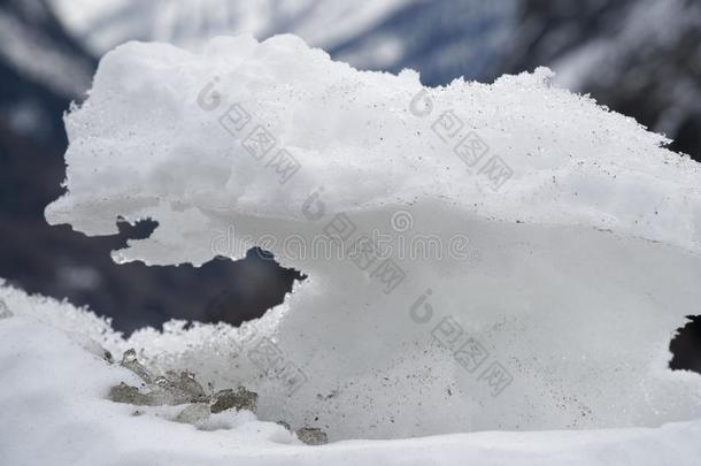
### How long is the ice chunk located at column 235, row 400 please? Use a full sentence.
Tip to tip, the ice chunk located at column 235, row 400 measures about 1.3 in.

